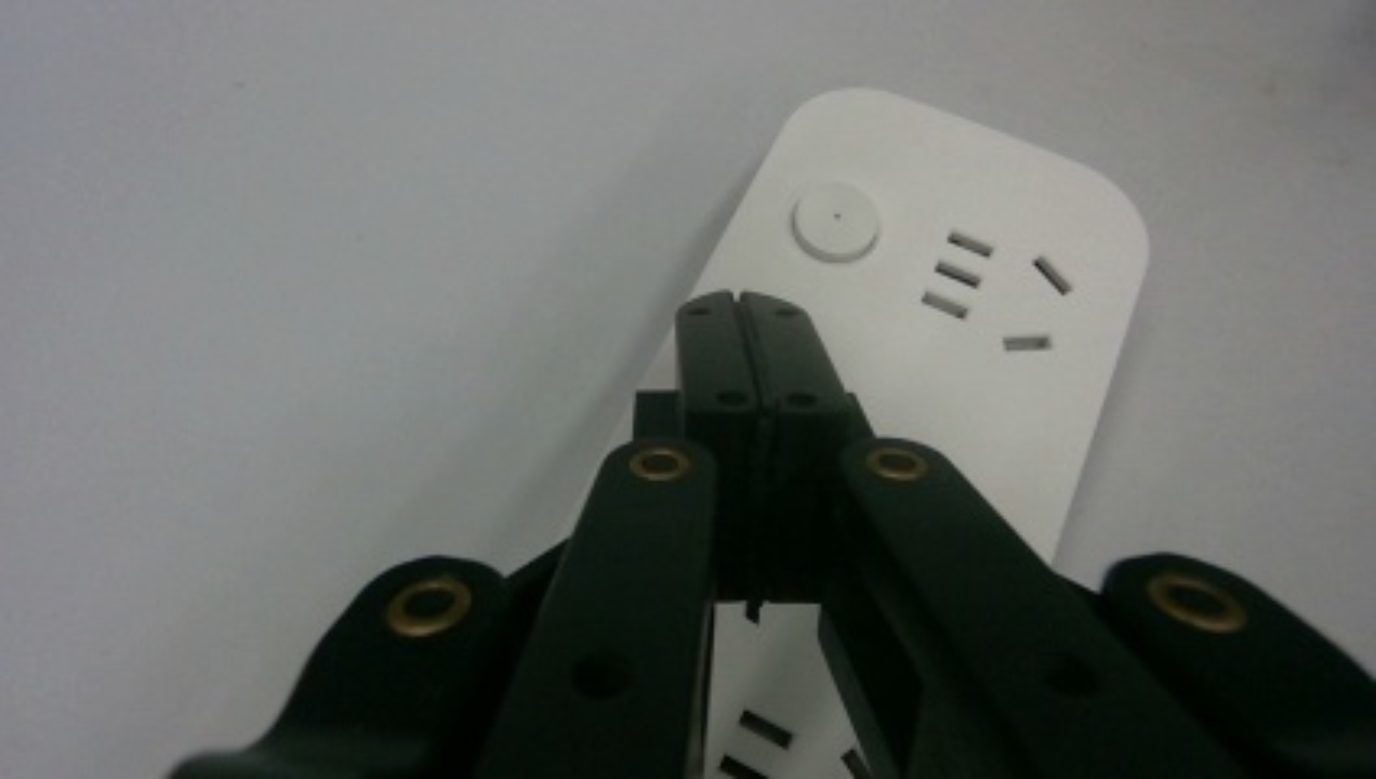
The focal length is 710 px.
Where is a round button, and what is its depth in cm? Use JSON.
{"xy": [835, 222], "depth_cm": 12.3}
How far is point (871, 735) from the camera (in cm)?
7.2
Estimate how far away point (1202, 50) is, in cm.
17.4
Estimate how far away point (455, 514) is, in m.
0.139
